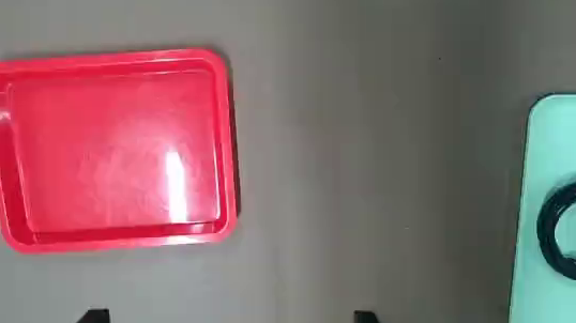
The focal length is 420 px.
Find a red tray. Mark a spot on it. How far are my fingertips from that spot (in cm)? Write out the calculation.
Where the fingertips would meet: pixel (234, 318), depth ≈ 15.6 cm
Red tray: pixel (110, 148), depth ≈ 57.8 cm
Ahead = object depth - fingertip depth = 57.8 - 15.6 = 42.2 cm
Right of the fingertips ≈ -19.5 cm
Down from the fingertips ≈ -10.0 cm
Straight-line distance = √(ahead² + right² + down²) = √(42.2² + (-19.5)² + (-10.0)²) = 47.6 cm
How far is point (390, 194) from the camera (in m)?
0.604
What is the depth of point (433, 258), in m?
0.622
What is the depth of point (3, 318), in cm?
62.1
